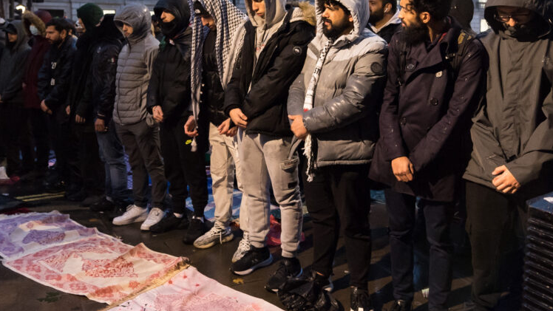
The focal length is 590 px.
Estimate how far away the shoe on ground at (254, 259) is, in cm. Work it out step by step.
Endpoints: (230, 270), (270, 252)
Physical size ≈ 33.7 cm
Size in pixels = sqrt((270 - 230)^2 + (270 - 252)^2) = 44 px
Distance from the camera = focal length * physical size / size in pixels = 590 * 33.7 / 44 = 451.9 cm
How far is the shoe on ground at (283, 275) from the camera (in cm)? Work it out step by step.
Endpoints: (296, 258), (274, 292)
Physical size ≈ 29.5 cm
Size in pixels = sqrt((296 - 274)^2 + (292 - 258)^2) = 40 px
Distance from the camera = focal length * physical size / size in pixels = 590 * 29.5 / 40 = 435.1 cm
